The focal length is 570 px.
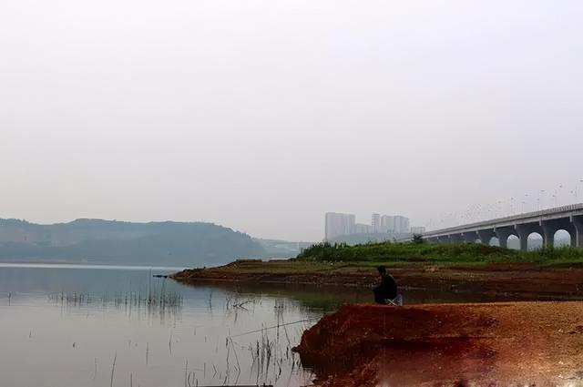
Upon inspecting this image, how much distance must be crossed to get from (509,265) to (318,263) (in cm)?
2691

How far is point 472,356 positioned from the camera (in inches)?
537

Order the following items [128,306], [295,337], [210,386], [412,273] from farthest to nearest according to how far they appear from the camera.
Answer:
[412,273] → [128,306] → [295,337] → [210,386]

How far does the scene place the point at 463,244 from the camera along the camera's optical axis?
78125mm

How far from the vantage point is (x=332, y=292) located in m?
45.9

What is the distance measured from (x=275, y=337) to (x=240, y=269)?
5224 cm

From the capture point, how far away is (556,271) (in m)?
50.8

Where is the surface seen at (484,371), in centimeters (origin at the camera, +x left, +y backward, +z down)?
(-417, -1238, 386)

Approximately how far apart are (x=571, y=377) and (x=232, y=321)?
20573 millimetres

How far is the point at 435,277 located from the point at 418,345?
37719 millimetres

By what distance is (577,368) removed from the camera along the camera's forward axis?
11.9 metres

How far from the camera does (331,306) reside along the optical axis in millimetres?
34625

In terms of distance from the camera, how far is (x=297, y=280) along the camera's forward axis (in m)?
60.7

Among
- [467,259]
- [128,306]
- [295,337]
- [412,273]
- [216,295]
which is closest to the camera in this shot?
[295,337]

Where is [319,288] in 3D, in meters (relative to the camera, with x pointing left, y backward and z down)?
(-2.52, -51.84, 8.58)

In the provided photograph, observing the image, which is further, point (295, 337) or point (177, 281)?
point (177, 281)

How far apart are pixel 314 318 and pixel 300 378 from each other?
487 inches

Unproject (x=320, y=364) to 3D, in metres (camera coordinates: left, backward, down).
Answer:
(-0.91, -18.25, 5.46)

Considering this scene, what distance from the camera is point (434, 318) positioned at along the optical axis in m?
17.1

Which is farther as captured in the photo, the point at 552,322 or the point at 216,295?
the point at 216,295

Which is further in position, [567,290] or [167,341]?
[567,290]

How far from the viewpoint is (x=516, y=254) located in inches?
2840

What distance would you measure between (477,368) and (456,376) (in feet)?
2.18
